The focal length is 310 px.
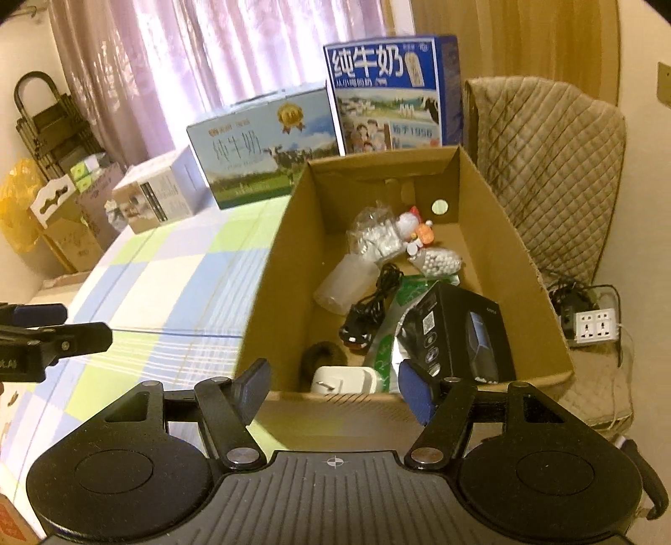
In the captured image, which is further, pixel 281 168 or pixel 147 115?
pixel 147 115

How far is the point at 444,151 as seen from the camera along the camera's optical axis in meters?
0.370

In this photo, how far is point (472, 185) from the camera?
0.342m

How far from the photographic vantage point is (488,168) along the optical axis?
0.555m

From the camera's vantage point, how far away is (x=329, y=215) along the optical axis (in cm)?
46.5

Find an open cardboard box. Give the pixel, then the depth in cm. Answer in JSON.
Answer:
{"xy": [273, 294], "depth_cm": 26.6}

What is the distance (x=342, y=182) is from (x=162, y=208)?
0.449m

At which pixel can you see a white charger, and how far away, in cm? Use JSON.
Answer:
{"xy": [348, 380], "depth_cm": 25.9}

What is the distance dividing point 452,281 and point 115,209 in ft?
4.373

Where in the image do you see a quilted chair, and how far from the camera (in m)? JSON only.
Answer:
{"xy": [545, 168], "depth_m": 0.526}

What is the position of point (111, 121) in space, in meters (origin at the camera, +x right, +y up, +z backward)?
(-1.354, 1.025, -1.338)

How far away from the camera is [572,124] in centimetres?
44.8

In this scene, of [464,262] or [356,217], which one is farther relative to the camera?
[356,217]

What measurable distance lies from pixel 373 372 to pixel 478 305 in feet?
0.374

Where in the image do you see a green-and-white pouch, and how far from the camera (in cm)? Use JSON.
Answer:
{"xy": [390, 336], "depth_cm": 29.2}

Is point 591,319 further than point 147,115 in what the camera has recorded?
No

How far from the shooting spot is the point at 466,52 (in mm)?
440

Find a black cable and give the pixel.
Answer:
(373, 310)

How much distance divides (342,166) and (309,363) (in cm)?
26.0

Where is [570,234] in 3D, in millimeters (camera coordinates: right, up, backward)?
(584, 137, -609)

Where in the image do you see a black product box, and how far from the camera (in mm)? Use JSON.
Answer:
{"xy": [457, 336], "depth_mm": 237}

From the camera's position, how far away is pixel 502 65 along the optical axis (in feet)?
1.449

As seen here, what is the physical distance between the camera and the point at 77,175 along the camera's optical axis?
1.113 m
